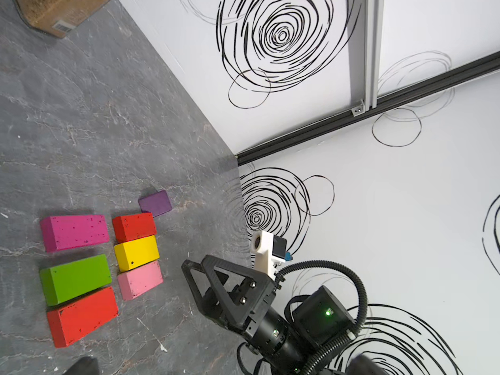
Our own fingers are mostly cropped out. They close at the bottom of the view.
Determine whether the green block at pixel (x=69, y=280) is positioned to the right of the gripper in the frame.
nope

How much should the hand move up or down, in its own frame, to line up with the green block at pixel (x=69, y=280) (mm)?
down 64 mm

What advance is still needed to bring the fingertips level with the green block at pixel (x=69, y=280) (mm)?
122 mm

